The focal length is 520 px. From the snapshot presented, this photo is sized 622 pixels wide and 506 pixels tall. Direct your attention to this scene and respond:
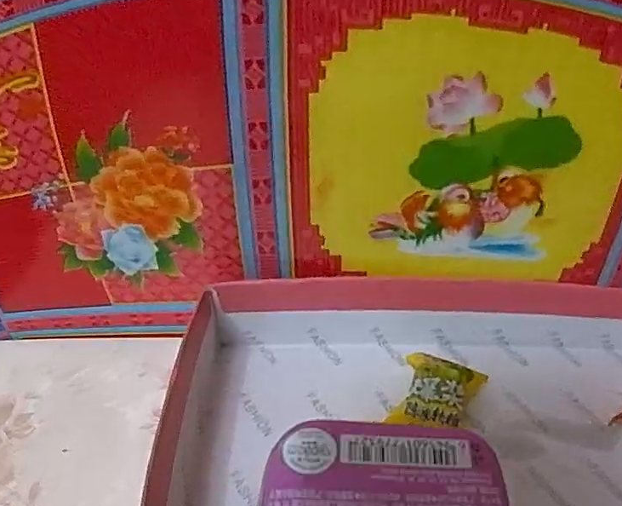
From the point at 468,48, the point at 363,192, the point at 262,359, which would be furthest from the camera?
the point at 262,359

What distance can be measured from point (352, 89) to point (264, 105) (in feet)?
0.09

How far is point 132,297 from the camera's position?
221 mm

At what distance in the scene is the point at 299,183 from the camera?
186mm

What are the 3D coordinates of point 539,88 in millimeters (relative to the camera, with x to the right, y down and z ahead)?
(72, -59, 156)

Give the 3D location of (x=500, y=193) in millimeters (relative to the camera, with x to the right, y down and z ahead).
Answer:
(68, -24, 181)

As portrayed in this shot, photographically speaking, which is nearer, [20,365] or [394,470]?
[394,470]

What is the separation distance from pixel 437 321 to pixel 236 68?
4.99 inches

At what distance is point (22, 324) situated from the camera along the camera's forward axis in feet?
0.76

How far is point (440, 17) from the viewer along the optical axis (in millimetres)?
147

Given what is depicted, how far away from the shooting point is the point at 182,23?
152 millimetres

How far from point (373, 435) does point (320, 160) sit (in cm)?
10.1

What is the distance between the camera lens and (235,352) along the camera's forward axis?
0.21 metres

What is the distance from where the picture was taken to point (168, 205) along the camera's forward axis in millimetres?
192

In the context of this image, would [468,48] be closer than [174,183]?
Yes

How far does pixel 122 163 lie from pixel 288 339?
0.10m

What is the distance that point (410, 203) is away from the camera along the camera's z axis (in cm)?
18.7

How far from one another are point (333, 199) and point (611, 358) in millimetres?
143

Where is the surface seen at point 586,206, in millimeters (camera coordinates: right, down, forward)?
(103, -23, 179)

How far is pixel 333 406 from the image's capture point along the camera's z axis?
18.9cm

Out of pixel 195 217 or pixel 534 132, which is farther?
pixel 195 217

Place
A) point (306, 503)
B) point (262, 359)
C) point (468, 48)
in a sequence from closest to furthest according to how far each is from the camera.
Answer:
point (306, 503) < point (468, 48) < point (262, 359)

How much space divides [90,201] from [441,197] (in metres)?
0.13
